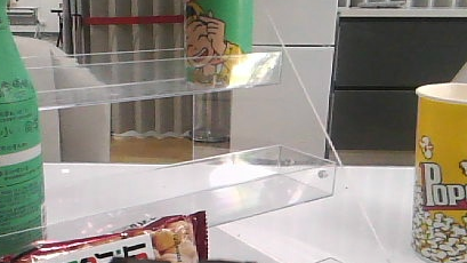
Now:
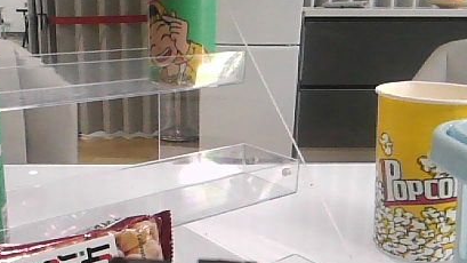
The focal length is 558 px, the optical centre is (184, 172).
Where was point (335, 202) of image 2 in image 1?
[371, 206]
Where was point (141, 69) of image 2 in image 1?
[176, 69]
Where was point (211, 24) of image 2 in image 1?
[248, 24]
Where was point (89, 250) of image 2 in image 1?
[125, 249]
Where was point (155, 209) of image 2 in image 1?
[190, 210]
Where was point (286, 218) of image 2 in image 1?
[320, 221]
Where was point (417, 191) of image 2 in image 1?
[458, 196]
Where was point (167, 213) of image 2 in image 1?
[202, 213]
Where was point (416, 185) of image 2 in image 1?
[457, 190]
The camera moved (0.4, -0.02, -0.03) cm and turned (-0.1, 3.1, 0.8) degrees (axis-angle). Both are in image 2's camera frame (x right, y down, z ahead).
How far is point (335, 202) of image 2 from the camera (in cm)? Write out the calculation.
Match in image 1: (371, 206)
Lens distortion: small
Corrected for the turn = (371, 206) rotated by (0.1, -3.1, -0.8) degrees = (338, 202)
Disparity in x = 338 - 335 = 3 px, too small to triangulate
Depth by eye: about 77.1 cm
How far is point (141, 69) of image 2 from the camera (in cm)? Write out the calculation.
Match in image 1: (176, 69)
Lens distortion: small
Corrected for the turn = (176, 69) rotated by (0.1, -3.1, -0.8) degrees = (144, 68)
Disparity in x = 144 - 141 = 3 px, too small to triangulate
Depth by eye: about 48.6 cm
